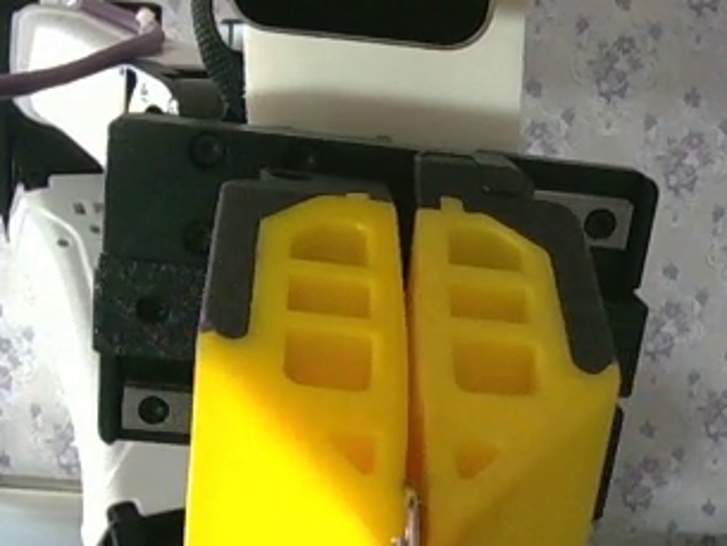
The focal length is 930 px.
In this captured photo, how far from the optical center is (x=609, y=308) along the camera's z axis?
0.578 feet

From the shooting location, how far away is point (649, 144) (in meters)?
0.68

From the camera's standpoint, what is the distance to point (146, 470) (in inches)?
16.35

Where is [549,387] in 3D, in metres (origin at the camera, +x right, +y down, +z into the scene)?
(0.023, 0.014, 0.112)

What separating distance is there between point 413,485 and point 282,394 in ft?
0.06

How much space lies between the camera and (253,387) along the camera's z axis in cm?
10.5

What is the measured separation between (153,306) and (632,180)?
93 millimetres

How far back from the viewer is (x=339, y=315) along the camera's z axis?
0.12 m

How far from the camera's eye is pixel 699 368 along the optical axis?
71.8 cm

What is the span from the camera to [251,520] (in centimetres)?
10.6

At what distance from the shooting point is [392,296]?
122 millimetres

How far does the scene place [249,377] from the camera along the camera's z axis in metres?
0.11

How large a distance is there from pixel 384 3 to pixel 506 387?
68mm

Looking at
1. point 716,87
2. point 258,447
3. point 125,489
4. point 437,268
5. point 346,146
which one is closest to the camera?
point 258,447

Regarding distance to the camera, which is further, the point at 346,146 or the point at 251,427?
the point at 346,146

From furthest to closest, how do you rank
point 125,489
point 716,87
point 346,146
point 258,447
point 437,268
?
1. point 716,87
2. point 125,489
3. point 346,146
4. point 437,268
5. point 258,447

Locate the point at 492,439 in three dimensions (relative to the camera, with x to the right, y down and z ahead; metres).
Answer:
(0.014, 0.019, 0.103)

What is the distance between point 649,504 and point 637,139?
0.970ft

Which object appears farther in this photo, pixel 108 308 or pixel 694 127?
pixel 694 127

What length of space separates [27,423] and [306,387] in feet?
2.35

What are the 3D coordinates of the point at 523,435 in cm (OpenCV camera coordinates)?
(1.8, 1.8, 10.5)

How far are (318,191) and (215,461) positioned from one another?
1.87 inches

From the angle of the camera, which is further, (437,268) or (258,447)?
(437,268)
